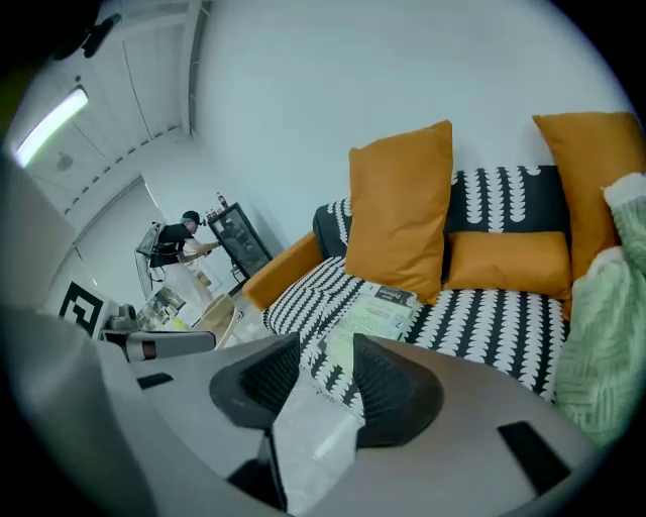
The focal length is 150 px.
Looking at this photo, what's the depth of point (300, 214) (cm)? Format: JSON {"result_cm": 116.1}
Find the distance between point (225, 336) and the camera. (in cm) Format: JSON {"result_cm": 60.2}
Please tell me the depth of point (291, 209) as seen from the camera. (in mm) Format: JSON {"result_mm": 1201}
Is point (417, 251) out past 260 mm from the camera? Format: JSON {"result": true}
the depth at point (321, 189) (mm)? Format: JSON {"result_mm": 849}
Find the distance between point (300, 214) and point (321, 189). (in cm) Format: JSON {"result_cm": 36.3}
